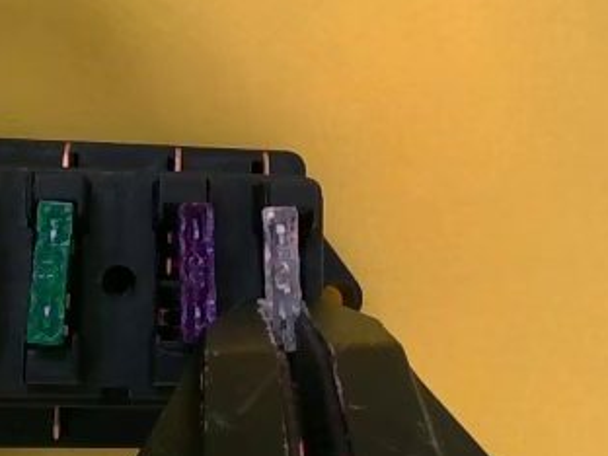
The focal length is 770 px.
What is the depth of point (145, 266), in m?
0.126
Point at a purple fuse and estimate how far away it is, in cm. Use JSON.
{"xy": [197, 273], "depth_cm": 12.0}
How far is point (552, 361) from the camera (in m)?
0.146
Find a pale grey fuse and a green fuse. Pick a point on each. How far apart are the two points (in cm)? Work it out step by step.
Pale grey fuse: at (275, 248), depth ≈ 11.2 cm
Green fuse: at (49, 273), depth ≈ 11.8 cm
Offset in the image plane ≈ 3.4 cm
Depth offset = 11.8 − 11.2 = 0.6 cm
Straight-line distance = √(offset in the image plane² + depth offset²) = √(3.4² + 0.6²) = 3.5 cm
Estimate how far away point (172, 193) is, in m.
0.127
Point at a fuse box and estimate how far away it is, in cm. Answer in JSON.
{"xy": [115, 297], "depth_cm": 12.4}
